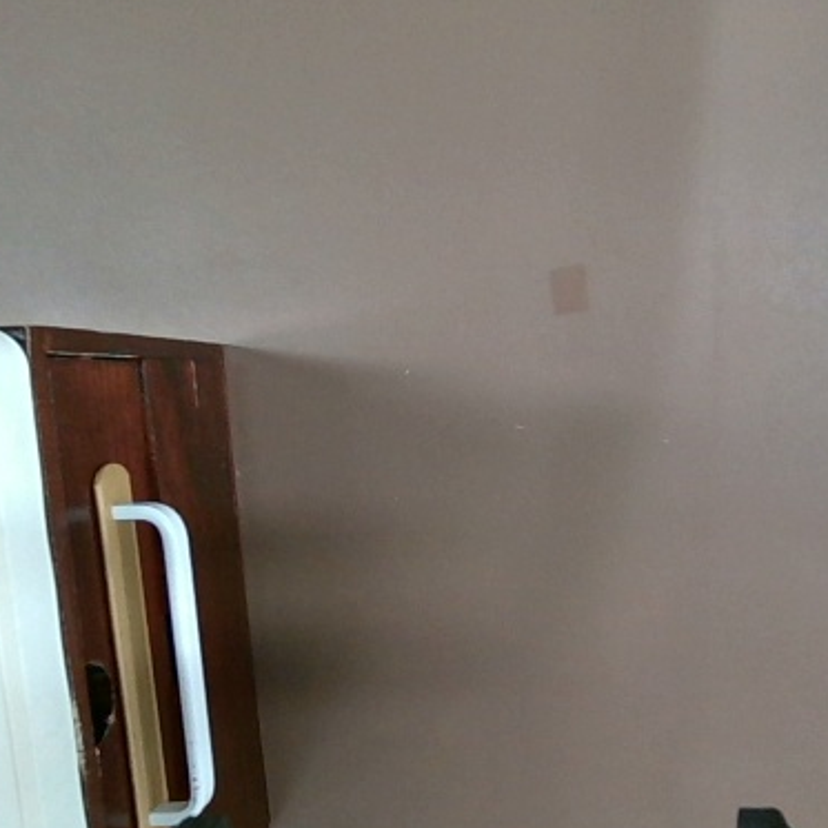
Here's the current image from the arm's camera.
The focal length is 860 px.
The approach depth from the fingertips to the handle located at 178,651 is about 0.27 meters.
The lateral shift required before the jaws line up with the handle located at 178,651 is 0.17 meters left.
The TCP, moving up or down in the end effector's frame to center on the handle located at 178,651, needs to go 0.06 meters down.
